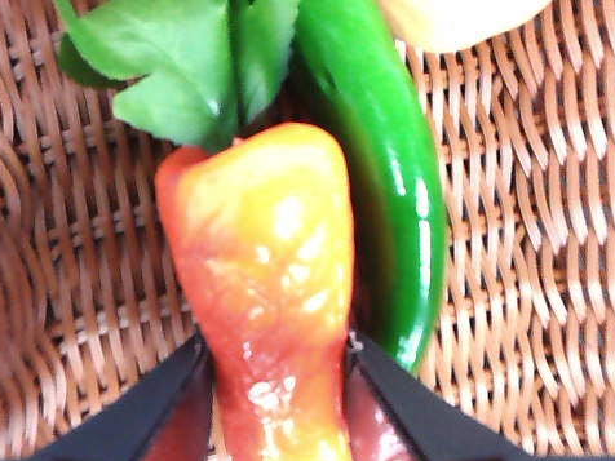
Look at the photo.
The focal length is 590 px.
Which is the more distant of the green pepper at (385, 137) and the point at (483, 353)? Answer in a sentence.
Comparing the point at (483, 353) and the green pepper at (385, 137), the more distant object is the point at (483, 353).
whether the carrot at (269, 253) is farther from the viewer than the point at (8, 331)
no
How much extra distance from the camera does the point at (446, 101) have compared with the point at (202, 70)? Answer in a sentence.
Taking the point at (202, 70) as the reference, the point at (446, 101) is farther away by 5.3 cm.
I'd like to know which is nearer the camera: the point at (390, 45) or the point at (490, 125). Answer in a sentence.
From the camera's viewpoint, the closer of the point at (390, 45) and the point at (490, 125) is the point at (390, 45).
